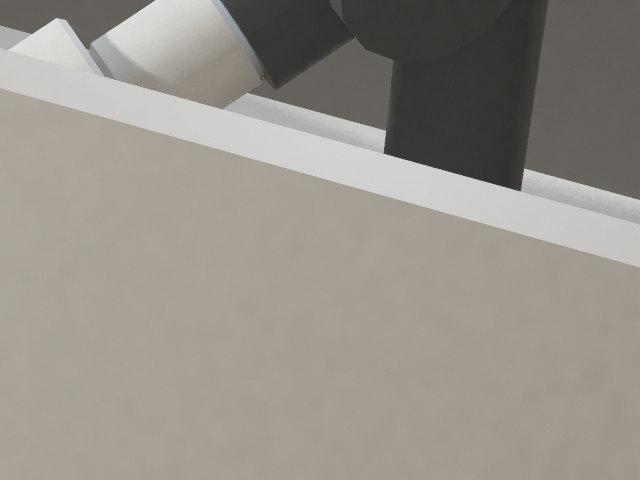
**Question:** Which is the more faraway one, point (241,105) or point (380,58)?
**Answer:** point (380,58)

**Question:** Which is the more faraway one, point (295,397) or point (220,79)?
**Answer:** point (220,79)

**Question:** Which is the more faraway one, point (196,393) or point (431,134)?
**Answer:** point (431,134)

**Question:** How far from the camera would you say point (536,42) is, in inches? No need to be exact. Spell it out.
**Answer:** thirty-six inches

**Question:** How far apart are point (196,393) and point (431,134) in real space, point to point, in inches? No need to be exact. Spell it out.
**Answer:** eleven inches

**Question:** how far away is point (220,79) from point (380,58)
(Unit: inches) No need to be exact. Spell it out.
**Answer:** one hundred six inches

